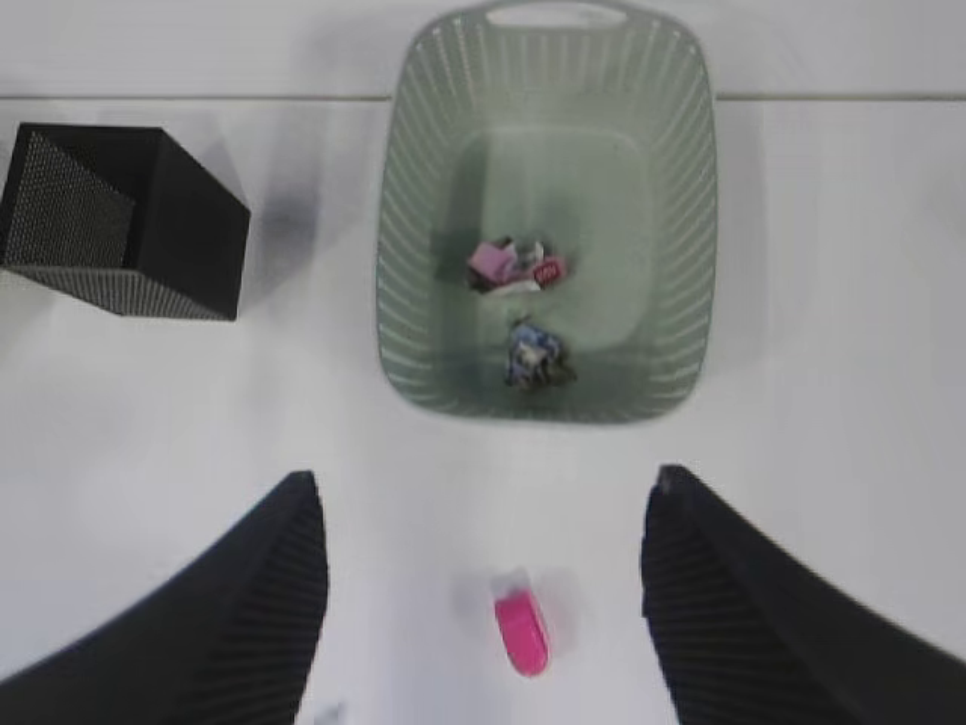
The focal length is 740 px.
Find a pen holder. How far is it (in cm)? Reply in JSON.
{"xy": [121, 219], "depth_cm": 43.4}
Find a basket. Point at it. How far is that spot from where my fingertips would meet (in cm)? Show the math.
Where the fingertips would meet: pixel (478, 488), depth ≈ 12.1 cm
Basket: pixel (430, 227), depth ≈ 43.0 cm
Forward = object depth - fingertip depth = 43.0 - 12.1 = 30.9 cm
Right of the fingertips ≈ -3.1 cm
Down from the fingertips ≈ -8.7 cm
Distance = sqrt(forward^2 + right^2 + down^2) = sqrt(30.9^2 + (-3.1)^2 + (-8.7)^2) = 32.3 cm
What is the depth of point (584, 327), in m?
0.419
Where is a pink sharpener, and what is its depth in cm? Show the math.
Pixel: (522, 629)
Opposite edges: (510, 591), (537, 674)
Size in the image = sqrt((537 - 510)^2 + (674 - 591)^2) = 87 px
Actual size ≈ 4.1 cm
Distance = focal length * actual size / size in the image = 740 * 4.1 / 87 = 34.9 cm
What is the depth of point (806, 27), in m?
0.448
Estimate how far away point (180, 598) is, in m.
0.081
